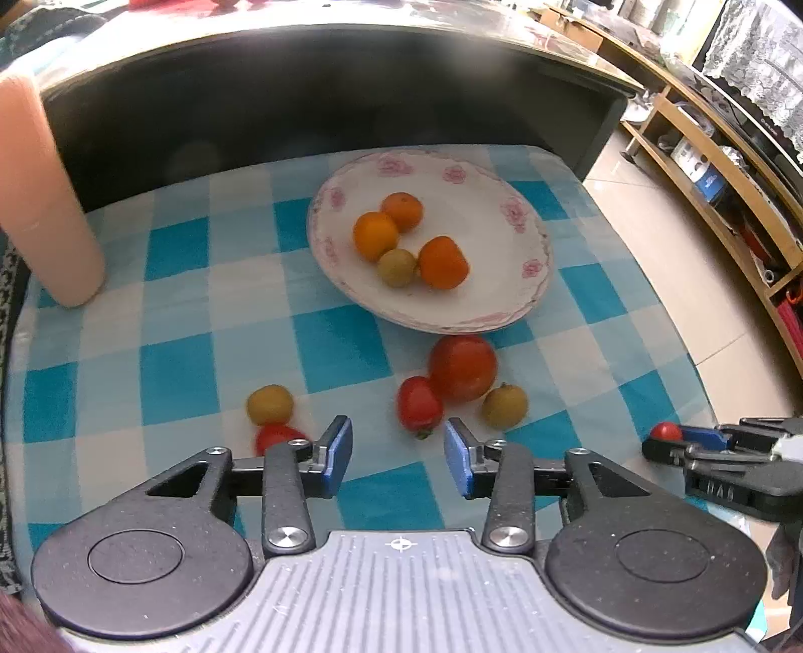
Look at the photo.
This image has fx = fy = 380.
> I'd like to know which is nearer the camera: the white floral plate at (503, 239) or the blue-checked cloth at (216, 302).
blue-checked cloth
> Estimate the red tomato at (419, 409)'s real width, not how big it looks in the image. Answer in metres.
0.025
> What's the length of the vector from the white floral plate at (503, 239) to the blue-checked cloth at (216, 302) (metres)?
0.230
